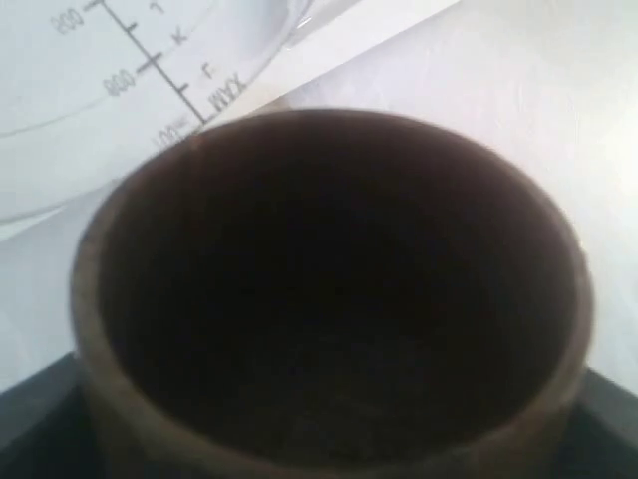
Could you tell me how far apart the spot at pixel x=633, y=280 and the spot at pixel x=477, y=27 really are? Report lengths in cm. 50.5 cm.
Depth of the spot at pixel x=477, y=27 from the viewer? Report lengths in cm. 90.4 cm.
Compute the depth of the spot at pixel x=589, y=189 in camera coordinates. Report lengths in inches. 31.6 in.
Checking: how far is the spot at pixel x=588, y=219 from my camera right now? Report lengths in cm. 77.7 cm.
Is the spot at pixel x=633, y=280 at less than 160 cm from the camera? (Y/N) Y.
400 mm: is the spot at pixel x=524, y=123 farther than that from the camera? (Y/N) Y.
